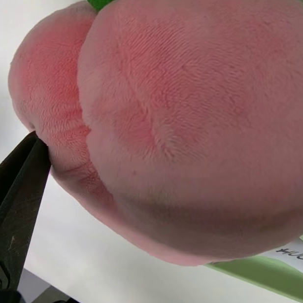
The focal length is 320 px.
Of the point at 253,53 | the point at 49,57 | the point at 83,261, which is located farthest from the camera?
the point at 83,261

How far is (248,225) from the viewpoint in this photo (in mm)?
77

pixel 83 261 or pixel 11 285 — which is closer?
pixel 11 285

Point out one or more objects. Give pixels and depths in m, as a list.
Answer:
- pink plush peach (203, 120): 0.068 m

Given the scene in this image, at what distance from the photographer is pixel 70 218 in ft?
1.01

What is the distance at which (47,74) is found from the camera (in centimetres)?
9.1

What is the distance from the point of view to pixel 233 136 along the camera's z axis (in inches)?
2.71

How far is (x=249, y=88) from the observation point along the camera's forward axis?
0.07 metres

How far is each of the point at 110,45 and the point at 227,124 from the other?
0.03 metres

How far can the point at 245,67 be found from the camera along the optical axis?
6.7cm

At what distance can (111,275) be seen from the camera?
0.31 meters

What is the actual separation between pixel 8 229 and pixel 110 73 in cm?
4.6

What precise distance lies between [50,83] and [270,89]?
0.06 meters

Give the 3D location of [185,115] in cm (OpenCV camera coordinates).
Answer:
(0.7, -0.8, 6.8)

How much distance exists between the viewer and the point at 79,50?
87 mm

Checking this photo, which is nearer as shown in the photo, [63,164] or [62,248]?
[63,164]

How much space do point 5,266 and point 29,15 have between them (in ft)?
0.62

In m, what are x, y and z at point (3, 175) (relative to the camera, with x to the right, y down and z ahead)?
(-0.042, 0.007, 0.090)
